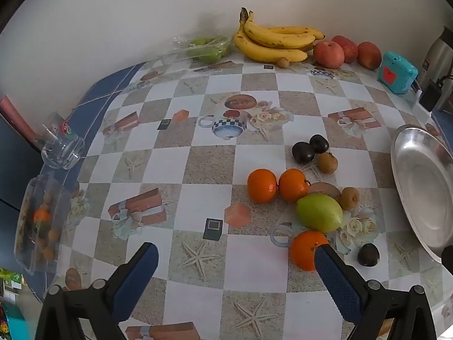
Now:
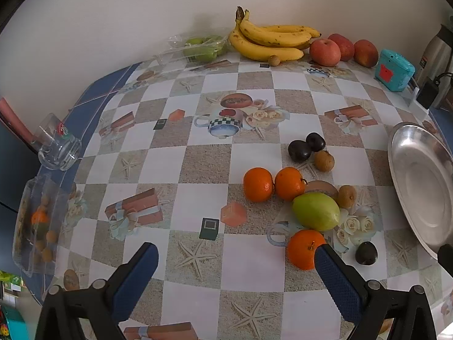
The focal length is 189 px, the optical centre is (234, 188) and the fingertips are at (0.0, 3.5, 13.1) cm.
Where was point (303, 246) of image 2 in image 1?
[306, 247]
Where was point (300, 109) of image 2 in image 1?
[304, 110]
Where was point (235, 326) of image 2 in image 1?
[238, 326]
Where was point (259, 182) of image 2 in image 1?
[263, 183]
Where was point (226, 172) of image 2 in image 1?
[230, 173]
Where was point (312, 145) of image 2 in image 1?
[316, 147]
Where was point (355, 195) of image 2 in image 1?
[358, 197]
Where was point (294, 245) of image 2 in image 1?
[297, 246]
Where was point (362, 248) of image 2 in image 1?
[364, 249]
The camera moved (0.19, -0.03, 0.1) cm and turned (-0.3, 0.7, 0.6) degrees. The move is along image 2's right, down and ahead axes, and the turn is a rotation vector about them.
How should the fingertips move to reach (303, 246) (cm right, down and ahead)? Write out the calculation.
In image 1: (306, 247)
Lens distortion: small
With the camera's turn undone = (306, 247) rotated by (0.3, -0.7, -0.6) degrees = (304, 245)
Parallax in x = 304 − 303 = 1 px, too small to triangulate
Depth ≈ 15.9 cm
Right of the camera ≈ 6.3 cm
Down from the camera ≈ 5.2 cm
From the fingertips = (right, down, depth) − fingertips = (6.3, 5.2, 15.9) − (0.0, 3.5, 13.1) = (6.3, 1.7, 2.8) cm
Between the fingers? no
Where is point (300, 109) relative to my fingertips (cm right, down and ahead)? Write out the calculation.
In image 1: (304, 110)
Lens distortion: too large to triangulate
Depth ≈ 26.9 cm
Right of the camera ≈ 10.5 cm
Down from the camera ≈ -12.7 cm
From the fingertips = (right, down, depth) − fingertips = (10.5, -12.7, 26.9) − (0.0, 3.5, 13.1) = (10.5, -16.2, 13.8) cm
Between the fingers? no
